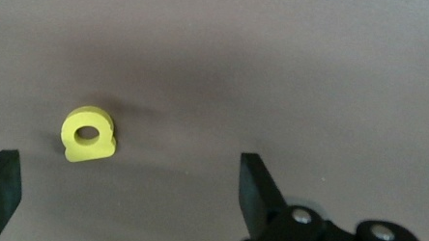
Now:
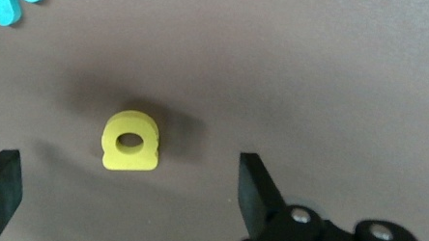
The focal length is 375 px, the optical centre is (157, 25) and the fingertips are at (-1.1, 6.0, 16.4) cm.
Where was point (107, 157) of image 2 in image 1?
[69, 151]
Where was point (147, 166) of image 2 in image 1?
[105, 153]
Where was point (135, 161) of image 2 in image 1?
[94, 151]
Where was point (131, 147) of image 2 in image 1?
[89, 138]
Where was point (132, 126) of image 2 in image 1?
[88, 120]
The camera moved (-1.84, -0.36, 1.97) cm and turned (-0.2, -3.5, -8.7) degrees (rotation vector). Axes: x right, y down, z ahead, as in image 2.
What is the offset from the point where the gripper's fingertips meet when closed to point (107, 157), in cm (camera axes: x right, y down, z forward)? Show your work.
In image 1: (69, 151)
Lens distortion: small
Corrected for the turn = (69, 151) rotated by (0.2, 3.5, 8.7) degrees = (75, 135)
Disparity in x = 75 - 107 = -32 px
Pixels from centre = 75 - 157 = -82 px
Depth = (focal length * move right - pixels from centre * move ahead) / disparity = (375 * (-1.84) - (-82) * 1.97) / (-32) = (-690 - (-161.54)) / (-32) = -528.46 / (-32) = 16.5 cm
Right of the camera = (x - centre x) * depth / focal length = (107 - 157) * 16.5 / 375 = -2.2 cm
Down from the camera = (y - centre y) * depth / focal length = (157 - 25) * 16.5 / 375 = 5.8 cm
From the fingertips = (right, down, depth) - fingertips = (-2.2, 5.8, 16.5) - (-1.1, 6.0, 16.4) = (-1.1, -0.2, 0.1) cm
Between the fingers? yes
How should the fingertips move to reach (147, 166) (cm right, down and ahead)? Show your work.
In image 1: (105, 153)
Lens distortion: small
Corrected for the turn = (105, 153) rotated by (0.2, 3.5, 8.7) degrees = (110, 143)
Disparity in x = 110 - 147 = -37 px
Pixels from centre = 110 - 157 = -47 px
Depth = (focal length * move right - pixels from centre * move ahead) / disparity = (375 * (-1.84) - (-47) * 1.97) / (-37) = (-690 - (-92.59)) / (-37) = -597.41 / (-37) = 16.1 cm
Right of the camera = (x - centre x) * depth / focal length = (147 - 157) * 16.1 / 375 = -0.4 cm
Down from the camera = (y - centre y) * depth / focal length = (166 - 25) * 16.1 / 375 = 6.1 cm
From the fingertips = (right, down, depth) - fingertips = (-0.4, 6.1, 16.1) - (-1.1, 6.0, 16.4) = (0.7, 0.1, -0.3) cm
Between the fingers? yes
